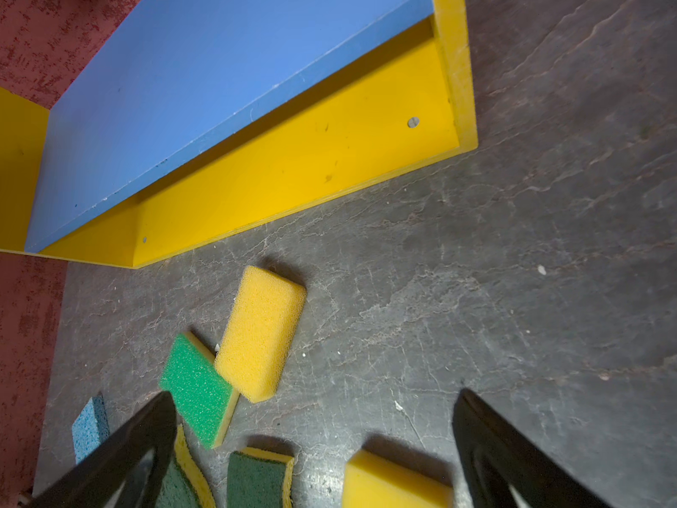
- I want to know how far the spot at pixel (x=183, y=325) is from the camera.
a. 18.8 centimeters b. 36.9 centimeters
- b. 36.9 centimeters
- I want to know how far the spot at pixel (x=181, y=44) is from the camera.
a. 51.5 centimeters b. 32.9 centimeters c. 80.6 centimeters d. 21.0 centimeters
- d. 21.0 centimeters
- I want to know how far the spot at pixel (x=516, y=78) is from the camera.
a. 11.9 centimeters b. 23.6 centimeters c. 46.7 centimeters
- b. 23.6 centimeters
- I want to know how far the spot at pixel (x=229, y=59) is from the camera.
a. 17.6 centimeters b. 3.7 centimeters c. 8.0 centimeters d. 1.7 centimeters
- a. 17.6 centimeters
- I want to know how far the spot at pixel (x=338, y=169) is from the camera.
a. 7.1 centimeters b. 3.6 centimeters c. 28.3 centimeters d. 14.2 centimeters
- c. 28.3 centimeters
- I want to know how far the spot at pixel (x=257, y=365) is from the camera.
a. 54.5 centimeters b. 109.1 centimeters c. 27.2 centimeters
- c. 27.2 centimeters
